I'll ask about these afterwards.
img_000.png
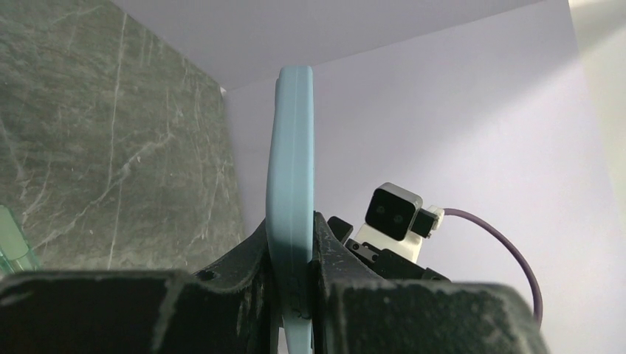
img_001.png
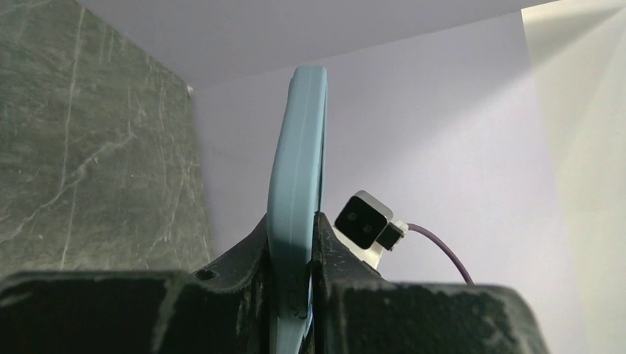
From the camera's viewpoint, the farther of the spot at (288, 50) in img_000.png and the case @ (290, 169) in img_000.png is the spot at (288, 50) in img_000.png.
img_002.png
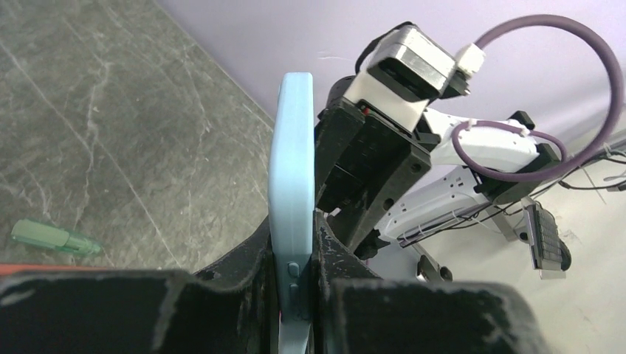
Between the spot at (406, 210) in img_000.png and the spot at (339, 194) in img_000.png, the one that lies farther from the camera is the spot at (339, 194) in img_000.png.
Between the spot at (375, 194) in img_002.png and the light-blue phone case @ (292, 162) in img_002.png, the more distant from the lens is the spot at (375, 194) in img_002.png.
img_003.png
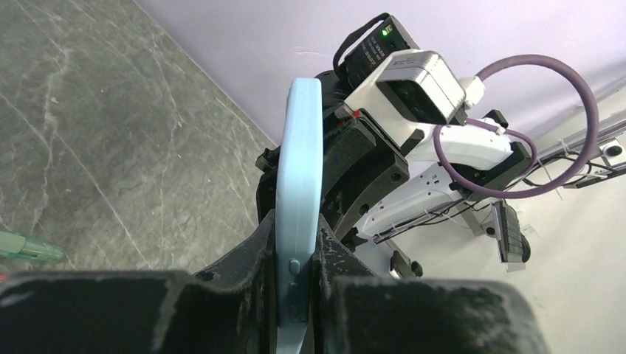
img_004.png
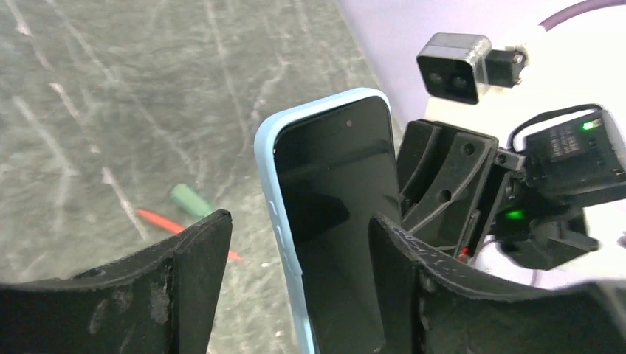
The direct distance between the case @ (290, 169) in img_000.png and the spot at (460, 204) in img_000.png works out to 75.5 centimetres.
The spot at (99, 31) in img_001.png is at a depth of 52.7 centimetres.
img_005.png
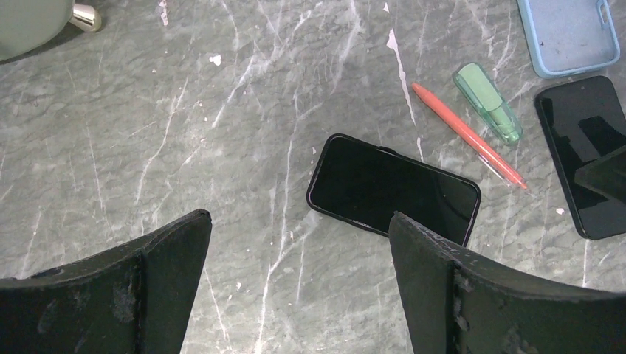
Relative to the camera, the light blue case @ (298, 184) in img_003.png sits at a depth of 8.3 centimetres.
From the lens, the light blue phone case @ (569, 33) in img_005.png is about 31.3 centimetres away.
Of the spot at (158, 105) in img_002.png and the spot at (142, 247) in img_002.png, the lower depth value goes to the spot at (142, 247) in img_002.png.
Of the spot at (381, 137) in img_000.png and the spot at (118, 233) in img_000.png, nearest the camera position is the spot at (118, 233) in img_000.png.
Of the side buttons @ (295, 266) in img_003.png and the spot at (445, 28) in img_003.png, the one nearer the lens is the side buttons @ (295, 266) in img_003.png.
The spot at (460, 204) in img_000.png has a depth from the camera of 75.2 centimetres.
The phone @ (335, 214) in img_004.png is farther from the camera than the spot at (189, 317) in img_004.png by 5.2 centimetres.
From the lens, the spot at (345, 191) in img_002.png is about 26.4 centimetres away.
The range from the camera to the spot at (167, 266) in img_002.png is 44.4 centimetres.
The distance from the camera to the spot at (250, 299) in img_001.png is 6.3 centimetres.
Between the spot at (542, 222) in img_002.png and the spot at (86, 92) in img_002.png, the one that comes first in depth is the spot at (86, 92) in img_002.png.
